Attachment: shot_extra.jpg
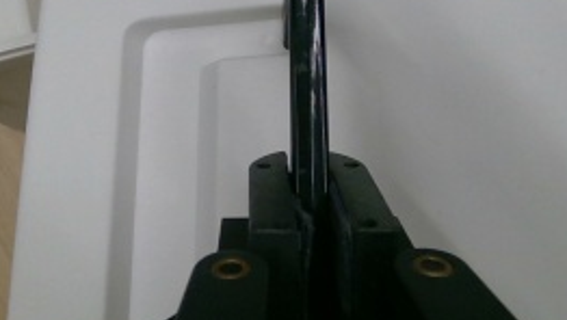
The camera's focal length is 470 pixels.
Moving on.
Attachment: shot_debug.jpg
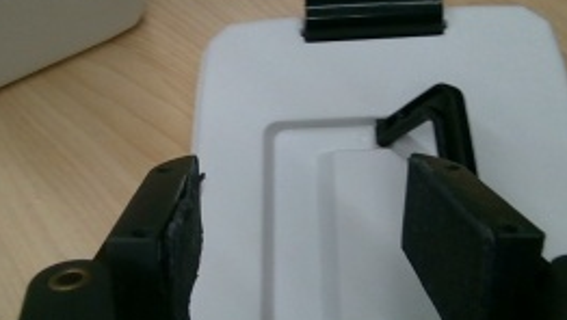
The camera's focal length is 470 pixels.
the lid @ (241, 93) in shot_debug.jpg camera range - 0.229 m
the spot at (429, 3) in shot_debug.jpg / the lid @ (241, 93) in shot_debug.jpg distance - 0.098 m
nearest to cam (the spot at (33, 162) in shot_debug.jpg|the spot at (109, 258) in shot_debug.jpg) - The spot at (109, 258) in shot_debug.jpg
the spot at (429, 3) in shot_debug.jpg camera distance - 0.220 m
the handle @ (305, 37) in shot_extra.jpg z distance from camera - 0.087 m
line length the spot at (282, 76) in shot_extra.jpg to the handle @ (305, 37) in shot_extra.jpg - 0.069 m
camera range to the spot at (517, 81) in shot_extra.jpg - 0.141 m
